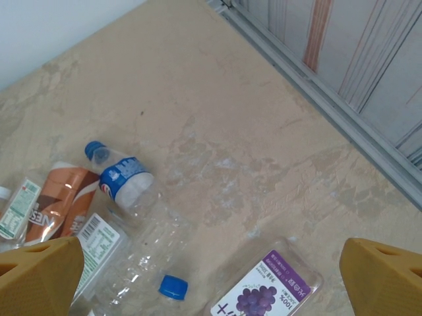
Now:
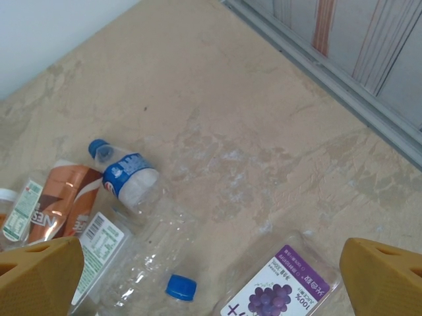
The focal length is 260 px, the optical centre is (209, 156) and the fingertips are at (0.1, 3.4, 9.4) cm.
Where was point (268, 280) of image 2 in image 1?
[255, 281]
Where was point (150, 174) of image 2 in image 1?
[146, 178]
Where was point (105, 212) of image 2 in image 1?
[101, 213]
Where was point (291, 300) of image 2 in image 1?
[276, 300]
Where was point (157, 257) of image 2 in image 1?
[152, 258]
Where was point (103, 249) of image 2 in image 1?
[99, 249]
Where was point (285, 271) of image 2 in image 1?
[271, 274]
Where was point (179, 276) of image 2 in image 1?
[172, 277]
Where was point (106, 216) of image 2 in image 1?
[102, 217]
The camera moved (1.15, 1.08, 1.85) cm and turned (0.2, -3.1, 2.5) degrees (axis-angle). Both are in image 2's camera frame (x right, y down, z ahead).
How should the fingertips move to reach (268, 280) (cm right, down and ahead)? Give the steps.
Same point in image 1: (255, 281)
Lens distortion: small
With the camera's turn undone = (255, 281) rotated by (-0.2, 3.1, -2.5) degrees = (275, 281)
Disparity in x = 275 − 268 = 7 px, too small to triangulate
Depth ≈ 24.7 cm
Right of the camera = (x − centre x) × depth ÷ focal length = (268 − 209) × 24.7 ÷ 260 = 5.6 cm
Down from the camera = (y − centre y) × depth ÷ focal length = (280 − 156) × 24.7 ÷ 260 = 11.8 cm
From the fingertips = (right, down, depth) − fingertips = (5.6, 11.8, 24.7) − (0.1, 3.4, 9.4) = (5.5, 8.4, 15.3) cm
Between the fingers? no
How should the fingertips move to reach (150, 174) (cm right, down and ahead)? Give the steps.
Same point in image 1: (146, 178)
Lens distortion: small
With the camera's turn undone = (146, 178) rotated by (-0.2, 3.1, -2.5) degrees = (162, 181)
Disparity in x = 162 − 150 = 12 px
Pixels from centre = 162 − 209 = -47 px
Depth = (focal length × move right − pixels from centre × move ahead) ÷ disparity = (260 × 1.15 − (-47) × 1.85) ÷ 12 = (299 − (-86.95)) ÷ 12 = 385.95 ÷ 12 = 32.2 cm
Right of the camera = (x − centre x) × depth ÷ focal length = (150 − 209) × 32.2 ÷ 260 = -7.3 cm
Down from the camera = (y − centre y) × depth ÷ focal length = (174 − 156) × 32.2 ÷ 260 = 2.2 cm
From the fingertips = (right, down, depth) − fingertips = (-7.3, 2.2, 32.2) − (0.1, 3.4, 9.4) = (-7.4, -1.2, 22.8) cm
Between the fingers? no
